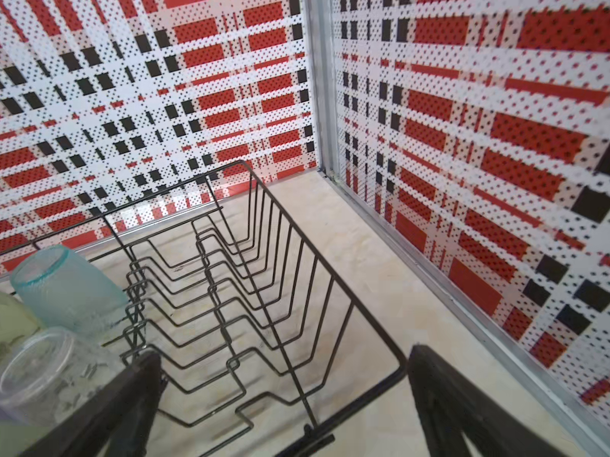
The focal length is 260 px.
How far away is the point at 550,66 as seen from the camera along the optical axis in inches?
7.91

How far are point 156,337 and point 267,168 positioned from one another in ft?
1.246

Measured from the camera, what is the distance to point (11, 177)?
0.407 metres

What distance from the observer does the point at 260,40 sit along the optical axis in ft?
1.439

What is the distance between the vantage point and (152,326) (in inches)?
12.53

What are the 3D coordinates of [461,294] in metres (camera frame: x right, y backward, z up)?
(0.207, -0.361, -0.082)

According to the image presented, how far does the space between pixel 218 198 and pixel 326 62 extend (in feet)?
1.105

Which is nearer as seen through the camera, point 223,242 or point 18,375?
point 18,375

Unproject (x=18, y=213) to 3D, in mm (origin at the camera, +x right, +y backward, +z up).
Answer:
(-543, -440, 27)

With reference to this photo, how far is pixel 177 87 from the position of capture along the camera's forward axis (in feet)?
1.415

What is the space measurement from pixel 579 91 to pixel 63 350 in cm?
42.7

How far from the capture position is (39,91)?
14.30 inches

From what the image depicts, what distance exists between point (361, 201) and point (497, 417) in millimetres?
477

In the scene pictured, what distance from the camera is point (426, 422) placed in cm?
9.3

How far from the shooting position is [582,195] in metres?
0.211

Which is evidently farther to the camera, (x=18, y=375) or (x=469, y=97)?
(x=469, y=97)

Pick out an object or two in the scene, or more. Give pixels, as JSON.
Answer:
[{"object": "clear cup", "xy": [45, 372]}]

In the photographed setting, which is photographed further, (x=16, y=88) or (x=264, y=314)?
(x=16, y=88)
